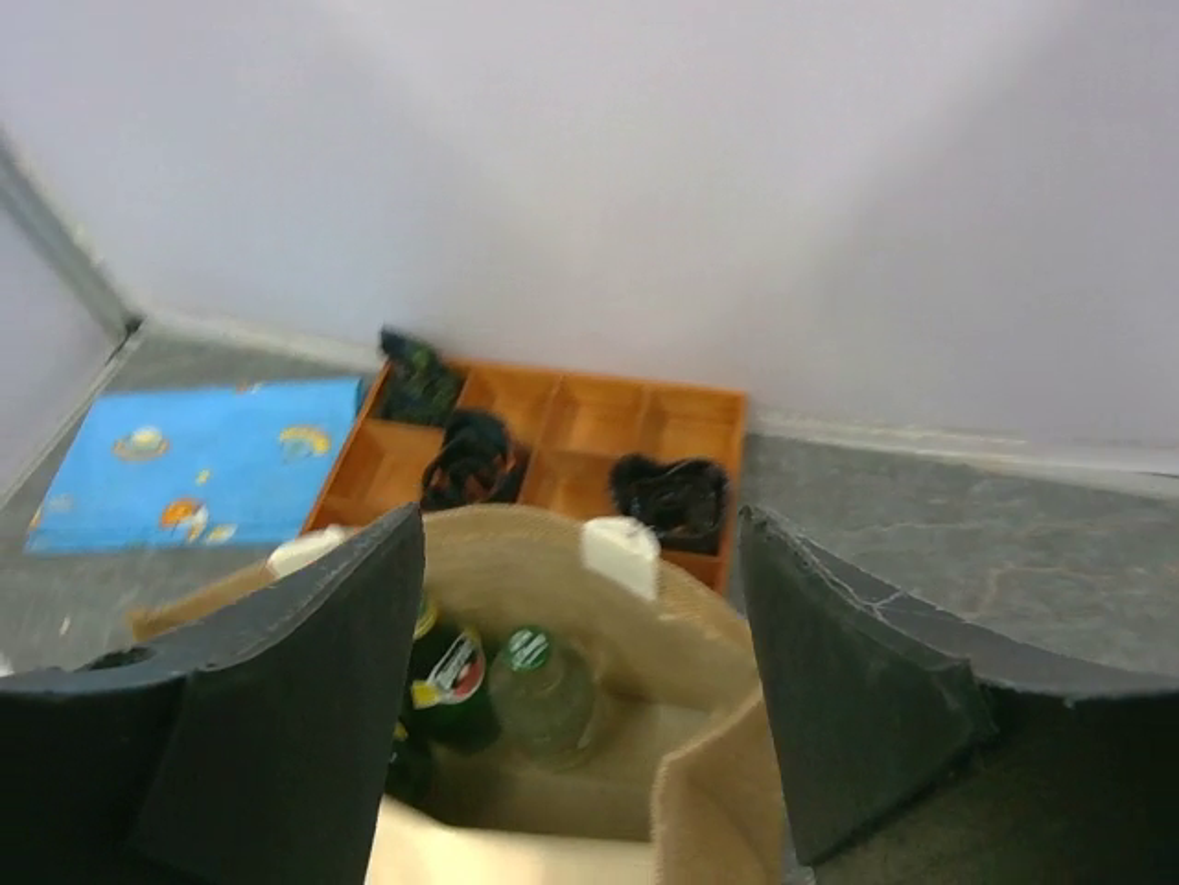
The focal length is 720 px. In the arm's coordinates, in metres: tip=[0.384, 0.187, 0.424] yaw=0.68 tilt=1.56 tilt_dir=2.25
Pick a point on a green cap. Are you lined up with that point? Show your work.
Green cap: pixel (529, 646)
Where the gripper would land if it went straight down: (629, 857)
Error right in the image ≈ -0.047 m
Error up in the image ≈ 0.078 m
Image right, in the arm's axes = (cos(yaw), sin(yaw)) = (cos(0.68), sin(0.68)) = (0.778, 0.629)
Image up, in the arm's axes = (-sin(yaw), cos(yaw)) = (-0.629, 0.778)
Move = error right * image right + error up * image up = -0.047 * (0.778, 0.629) + 0.078 * (-0.629, 0.778) = (-0.086, 0.031) m
Goal = tip + move = (0.384, 0.187) + (-0.086, 0.031) = (0.298, 0.218) m
Distance to move = sqrt((-0.086)^2 + 0.031^2) = 0.091 m
Lined up (within 0.02 m)? 0.091 >= 0.02, so no
